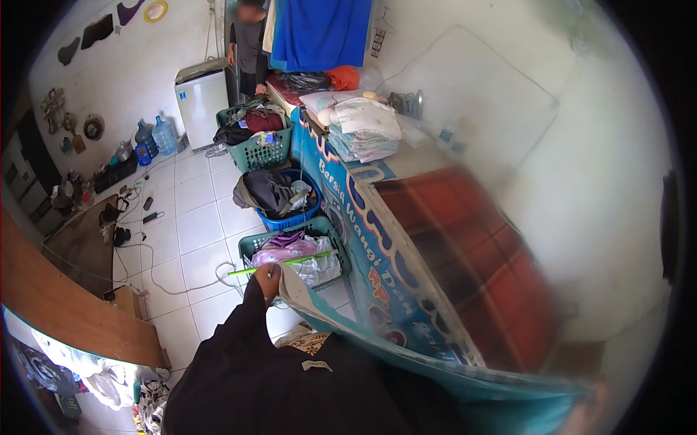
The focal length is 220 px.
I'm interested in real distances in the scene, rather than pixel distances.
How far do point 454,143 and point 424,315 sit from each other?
2.827 ft

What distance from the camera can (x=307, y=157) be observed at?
127.7 cm

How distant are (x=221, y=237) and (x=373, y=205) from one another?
4.015 ft

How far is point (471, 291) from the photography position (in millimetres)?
627

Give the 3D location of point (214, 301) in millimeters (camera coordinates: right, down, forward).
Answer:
(-787, 480, 1236)

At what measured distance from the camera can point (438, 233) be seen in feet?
2.505

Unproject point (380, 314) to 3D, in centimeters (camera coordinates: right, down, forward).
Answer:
(20.4, 40.2, 96.0)

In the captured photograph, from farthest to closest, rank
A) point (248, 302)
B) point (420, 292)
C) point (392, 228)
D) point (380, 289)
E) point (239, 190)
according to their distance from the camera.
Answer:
point (239, 190)
point (380, 289)
point (392, 228)
point (420, 292)
point (248, 302)

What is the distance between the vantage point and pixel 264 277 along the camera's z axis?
0.486 m

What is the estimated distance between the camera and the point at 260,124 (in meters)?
1.143

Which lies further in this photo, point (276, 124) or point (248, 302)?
point (276, 124)

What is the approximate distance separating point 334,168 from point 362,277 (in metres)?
0.525

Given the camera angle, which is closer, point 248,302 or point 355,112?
point 248,302

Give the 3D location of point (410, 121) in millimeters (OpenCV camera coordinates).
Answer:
(428, -607, 1130)

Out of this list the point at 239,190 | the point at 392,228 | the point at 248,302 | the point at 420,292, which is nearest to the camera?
the point at 248,302

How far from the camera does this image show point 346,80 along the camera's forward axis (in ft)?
4.009

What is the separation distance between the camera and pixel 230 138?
3.567ft

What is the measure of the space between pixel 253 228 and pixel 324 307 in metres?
1.183

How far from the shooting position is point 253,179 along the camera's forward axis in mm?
1199

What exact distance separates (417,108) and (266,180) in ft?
3.219

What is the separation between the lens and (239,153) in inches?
45.30

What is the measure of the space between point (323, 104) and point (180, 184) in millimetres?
1630

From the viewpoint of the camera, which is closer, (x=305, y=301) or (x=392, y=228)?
(x=305, y=301)
